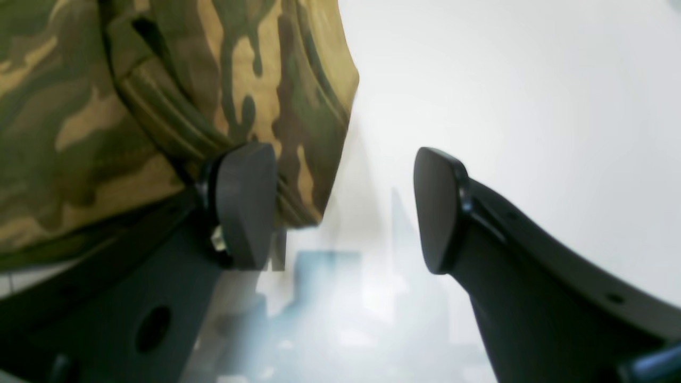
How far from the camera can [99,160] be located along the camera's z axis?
0.129 meters

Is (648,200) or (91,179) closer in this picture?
(91,179)

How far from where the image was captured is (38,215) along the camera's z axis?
124 mm

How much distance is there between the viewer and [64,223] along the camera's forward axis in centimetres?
12.6

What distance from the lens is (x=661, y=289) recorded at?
188 mm

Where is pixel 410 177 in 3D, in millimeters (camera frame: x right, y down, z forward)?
(38, -8, 161)

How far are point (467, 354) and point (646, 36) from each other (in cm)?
24.2

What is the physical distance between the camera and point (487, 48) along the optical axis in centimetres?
17.3

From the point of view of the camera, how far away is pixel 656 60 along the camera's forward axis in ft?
0.638

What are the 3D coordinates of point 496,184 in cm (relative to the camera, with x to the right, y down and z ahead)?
(9.1, -0.4, 17.0)

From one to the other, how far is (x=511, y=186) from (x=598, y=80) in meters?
0.095

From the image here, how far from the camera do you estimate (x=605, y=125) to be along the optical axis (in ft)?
0.606

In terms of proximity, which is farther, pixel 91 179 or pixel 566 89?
pixel 566 89

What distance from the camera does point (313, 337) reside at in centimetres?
15.0

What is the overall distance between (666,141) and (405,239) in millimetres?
197

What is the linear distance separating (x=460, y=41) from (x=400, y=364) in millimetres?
186

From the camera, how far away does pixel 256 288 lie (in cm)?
14.5

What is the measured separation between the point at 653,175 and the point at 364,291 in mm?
208

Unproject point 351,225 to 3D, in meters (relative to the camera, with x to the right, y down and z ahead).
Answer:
(0.005, 0.018, 0.155)

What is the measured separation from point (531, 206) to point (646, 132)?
4.05 inches
